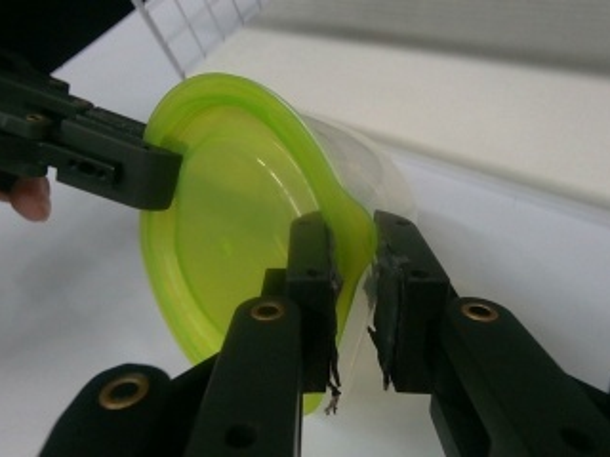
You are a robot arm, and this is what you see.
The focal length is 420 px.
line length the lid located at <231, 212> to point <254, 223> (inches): 0.4
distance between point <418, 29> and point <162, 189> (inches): 9.1
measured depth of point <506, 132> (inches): 8.5
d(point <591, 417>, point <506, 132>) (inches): 7.7
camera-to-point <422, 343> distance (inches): 3.0
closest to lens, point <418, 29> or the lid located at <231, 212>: lid located at <231, 212>
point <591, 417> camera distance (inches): 1.9
